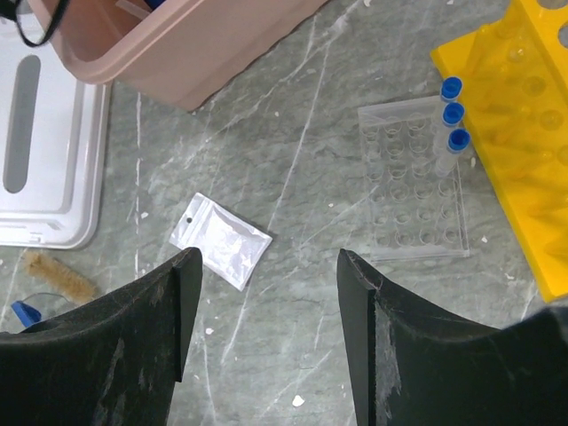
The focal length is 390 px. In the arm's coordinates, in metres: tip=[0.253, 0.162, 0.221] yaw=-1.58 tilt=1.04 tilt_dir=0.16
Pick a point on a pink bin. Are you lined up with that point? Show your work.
Pink bin: pixel (176, 53)
Going straight down, the gripper lands at: (341, 264)
Error right in the image ≈ -0.113 m
Error up in the image ≈ 0.163 m
Image right, in the arm's axes = (cos(yaw), sin(yaw)) = (cos(-1.58), sin(-1.58)) = (-0.009, -1.000)
Image up, in the arm's axes = (-sin(yaw), cos(yaw)) = (1.000, -0.009)
Move = error right × image right + error up × image up = -0.113 × (-0.009, -1.000) + 0.163 × (1.000, -0.009) = (0.164, 0.112) m
Goal = tip + move = (0.253, 0.162) + (0.164, 0.112) = (0.417, 0.274) m
Distance to move = √(0.164² + 0.112²) = 0.199 m
Lined up (within 0.02 m)? 0.199 ≥ 0.02, so no
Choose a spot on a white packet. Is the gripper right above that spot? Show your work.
White packet: pixel (231, 243)
Going straight down, the gripper lands at: (341, 264)
Error right in the image ≈ -0.107 m
Error up in the image ≈ 0.021 m
Image right, in the arm's axes = (cos(yaw), sin(yaw)) = (cos(-1.58), sin(-1.58)) = (-0.009, -1.000)
Image up, in the arm's axes = (-sin(yaw), cos(yaw)) = (1.000, -0.009)
Move = error right × image right + error up × image up = -0.107 × (-0.009, -1.000) + 0.021 × (1.000, -0.009) = (0.022, 0.107) m
Goal = tip + move = (0.253, 0.162) + (0.022, 0.107) = (0.275, 0.269) m
Distance to move = √(0.022² + 0.107²) = 0.109 m
Lined up (within 0.02 m)? 0.109 ≥ 0.02, so no
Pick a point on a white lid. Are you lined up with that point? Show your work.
White lid: pixel (21, 203)
Going straight down, the gripper lands at: (341, 264)
Error right in the image ≈ -0.367 m
Error up in the image ≈ 0.070 m
Image right, in the arm's axes = (cos(yaw), sin(yaw)) = (cos(-1.58), sin(-1.58)) = (-0.009, -1.000)
Image up, in the arm's axes = (-sin(yaw), cos(yaw)) = (1.000, -0.009)
Move = error right × image right + error up × image up = -0.367 × (-0.009, -1.000) + 0.070 × (1.000, -0.009) = (0.073, 0.366) m
Goal = tip + move = (0.253, 0.162) + (0.073, 0.366) = (0.326, 0.528) m
Distance to move = √(0.073² + 0.366²) = 0.373 m
Lined up (within 0.02 m)? 0.373 ≥ 0.02, so no
